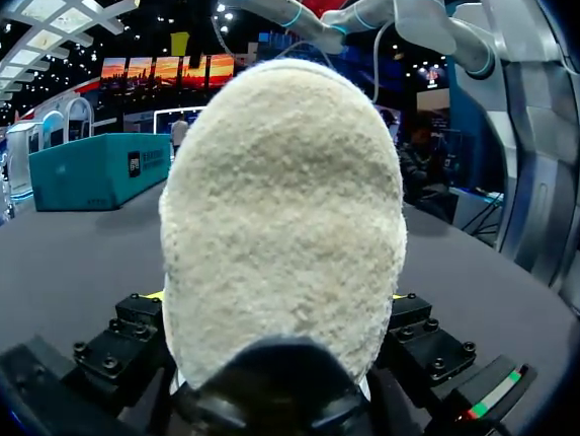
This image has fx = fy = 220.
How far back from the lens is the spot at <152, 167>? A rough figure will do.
460 mm.
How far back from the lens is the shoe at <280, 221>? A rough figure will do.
45 mm.
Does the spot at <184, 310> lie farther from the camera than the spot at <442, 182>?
Nope.
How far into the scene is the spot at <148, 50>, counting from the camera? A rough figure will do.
2896 mm.
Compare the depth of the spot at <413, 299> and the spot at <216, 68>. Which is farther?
The spot at <216, 68>.
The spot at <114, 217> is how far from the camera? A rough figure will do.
264 mm.
